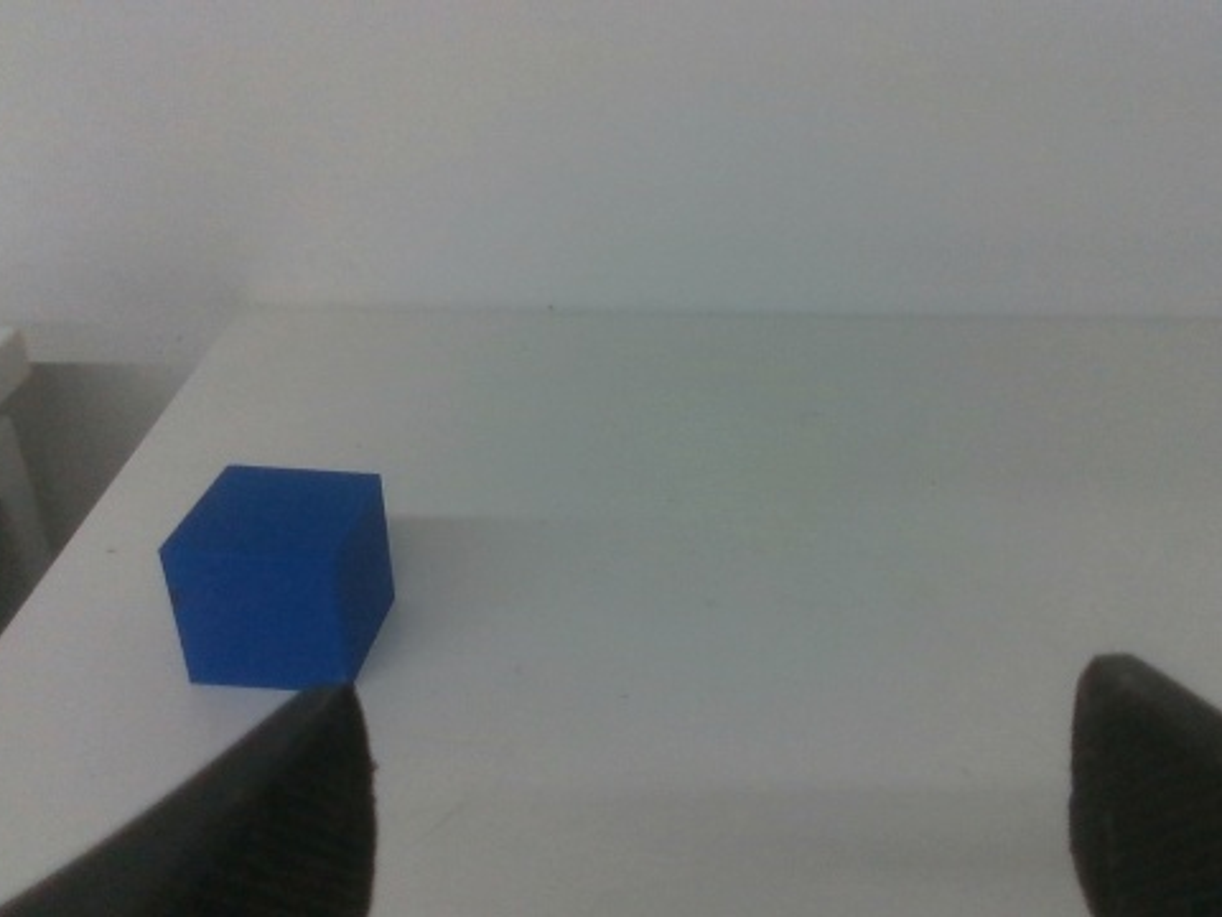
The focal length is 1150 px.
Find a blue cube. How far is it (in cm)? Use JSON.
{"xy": [273, 551], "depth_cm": 34.1}
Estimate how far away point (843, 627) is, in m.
0.396
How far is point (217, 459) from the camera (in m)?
0.492
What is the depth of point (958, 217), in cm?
61.0
